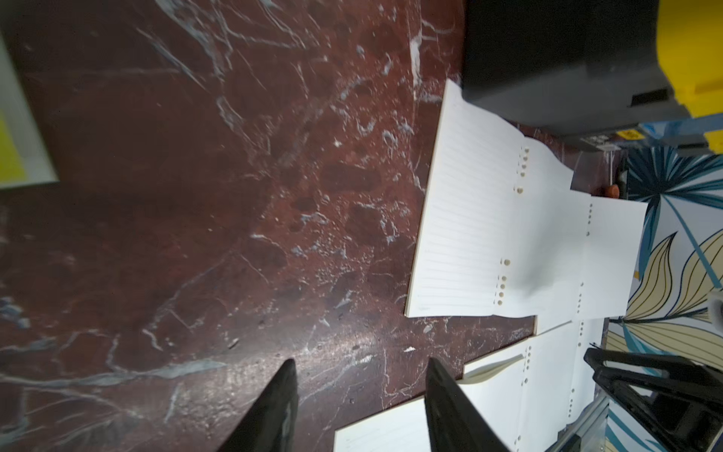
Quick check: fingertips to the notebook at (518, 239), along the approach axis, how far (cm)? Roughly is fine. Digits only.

22

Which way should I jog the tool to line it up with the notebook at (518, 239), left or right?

right

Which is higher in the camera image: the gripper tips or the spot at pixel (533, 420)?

the gripper tips

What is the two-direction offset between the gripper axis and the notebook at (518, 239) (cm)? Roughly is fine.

right: 20, down: 8

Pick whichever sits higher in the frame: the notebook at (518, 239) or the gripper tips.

the notebook at (518, 239)

